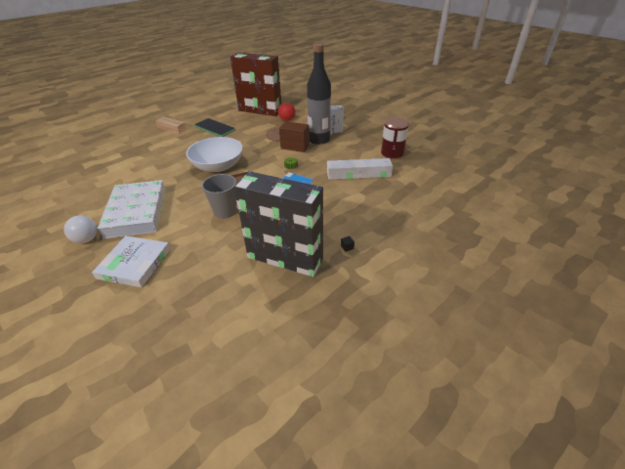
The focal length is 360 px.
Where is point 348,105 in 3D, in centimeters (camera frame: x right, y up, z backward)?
(14.5, 52.7, -148.6)

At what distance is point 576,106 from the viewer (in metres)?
1.43

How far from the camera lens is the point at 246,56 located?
1.32m

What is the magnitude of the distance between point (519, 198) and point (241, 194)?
75.3 centimetres

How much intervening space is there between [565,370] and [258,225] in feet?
2.02

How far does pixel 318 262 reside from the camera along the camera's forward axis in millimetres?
804

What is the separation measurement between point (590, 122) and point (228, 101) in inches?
54.85

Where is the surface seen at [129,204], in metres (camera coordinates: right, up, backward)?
(-0.474, 0.077, -0.944)

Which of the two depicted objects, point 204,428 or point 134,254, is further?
point 134,254

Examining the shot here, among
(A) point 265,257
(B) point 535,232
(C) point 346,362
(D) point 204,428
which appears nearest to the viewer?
(D) point 204,428

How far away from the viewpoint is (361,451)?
53.5 cm

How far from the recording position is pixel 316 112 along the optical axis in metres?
1.17

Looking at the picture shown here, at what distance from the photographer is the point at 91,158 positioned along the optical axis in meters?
1.19

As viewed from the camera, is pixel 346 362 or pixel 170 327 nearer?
pixel 346 362

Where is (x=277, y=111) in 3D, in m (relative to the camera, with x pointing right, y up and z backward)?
(-0.135, 0.476, -1.417)

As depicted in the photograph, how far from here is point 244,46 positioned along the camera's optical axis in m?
2.16

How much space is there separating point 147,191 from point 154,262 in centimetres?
27.2

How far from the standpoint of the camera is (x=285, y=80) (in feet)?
5.62

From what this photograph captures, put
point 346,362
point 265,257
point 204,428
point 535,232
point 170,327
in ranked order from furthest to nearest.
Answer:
1. point 535,232
2. point 265,257
3. point 170,327
4. point 346,362
5. point 204,428

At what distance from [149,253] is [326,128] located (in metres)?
0.69

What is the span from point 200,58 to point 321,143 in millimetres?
1194

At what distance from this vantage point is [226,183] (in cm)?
95.2

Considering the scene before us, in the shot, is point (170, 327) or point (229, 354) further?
point (170, 327)
